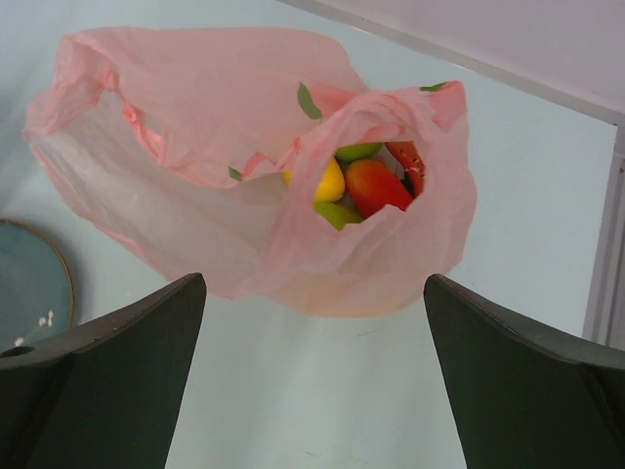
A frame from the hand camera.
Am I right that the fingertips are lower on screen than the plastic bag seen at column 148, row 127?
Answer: Yes
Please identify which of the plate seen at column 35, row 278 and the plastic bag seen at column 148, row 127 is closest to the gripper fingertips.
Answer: The plastic bag
